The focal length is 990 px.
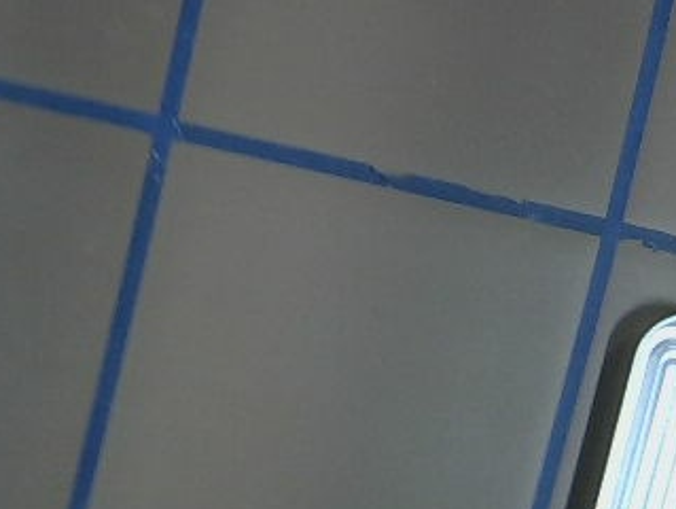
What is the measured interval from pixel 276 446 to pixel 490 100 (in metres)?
0.205

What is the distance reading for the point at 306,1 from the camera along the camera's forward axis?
47.8cm

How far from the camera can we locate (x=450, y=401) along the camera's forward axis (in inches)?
20.27

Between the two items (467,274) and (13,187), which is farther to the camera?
(467,274)

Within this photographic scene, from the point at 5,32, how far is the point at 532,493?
0.355m

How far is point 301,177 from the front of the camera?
1.600 ft

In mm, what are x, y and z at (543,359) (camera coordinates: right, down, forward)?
(107, 55, 522)

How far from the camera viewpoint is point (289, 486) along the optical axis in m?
0.504

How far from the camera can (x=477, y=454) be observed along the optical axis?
0.521m

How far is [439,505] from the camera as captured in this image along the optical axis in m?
0.520

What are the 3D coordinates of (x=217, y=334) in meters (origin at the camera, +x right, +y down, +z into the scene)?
(-0.060, 0.040, 0.488)

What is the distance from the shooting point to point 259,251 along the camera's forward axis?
48.7 cm

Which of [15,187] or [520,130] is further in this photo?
[520,130]

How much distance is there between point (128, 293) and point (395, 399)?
147mm

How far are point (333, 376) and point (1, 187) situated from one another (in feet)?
0.617

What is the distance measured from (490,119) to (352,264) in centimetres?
10.0

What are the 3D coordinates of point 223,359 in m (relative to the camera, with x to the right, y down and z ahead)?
(-0.057, 0.053, 0.490)

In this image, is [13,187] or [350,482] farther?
[350,482]

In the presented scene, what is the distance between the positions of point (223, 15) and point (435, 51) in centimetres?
10.6

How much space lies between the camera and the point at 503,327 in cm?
51.6

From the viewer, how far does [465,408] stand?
0.517 meters
